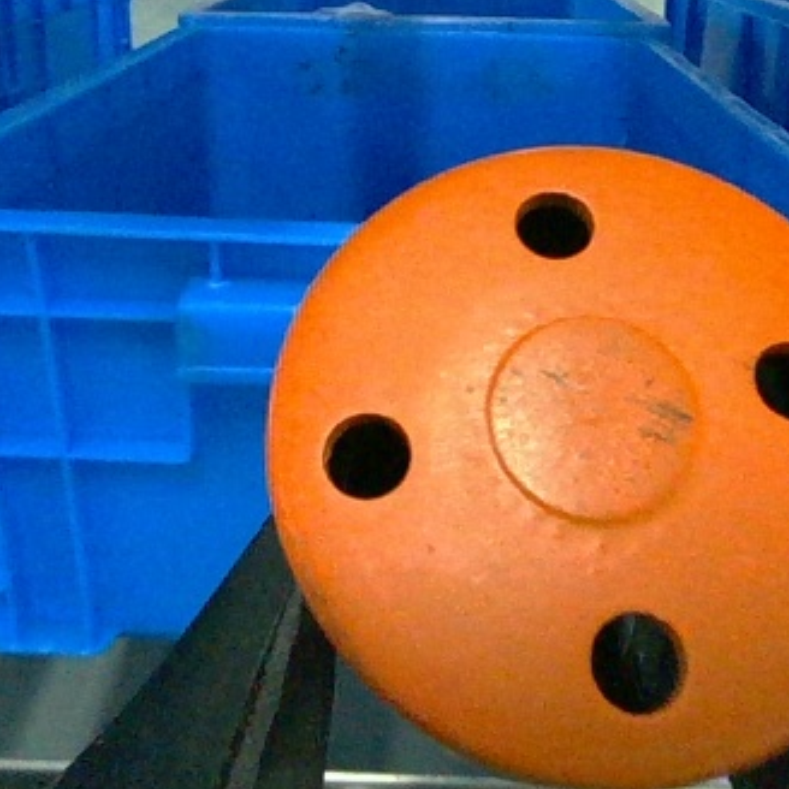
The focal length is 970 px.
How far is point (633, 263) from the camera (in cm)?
6.7
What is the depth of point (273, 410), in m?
0.07
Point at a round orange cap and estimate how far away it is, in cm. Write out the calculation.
Position in the image: (595, 467)
Edges: (596, 150), (596, 787)
Apparent size = 787 - 150 = 637 px
True size ~ 4.4 cm
Depth = focal length * true size / apparent size = 970 * 4.4 / 637 = 6.7 cm
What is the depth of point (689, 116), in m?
0.52
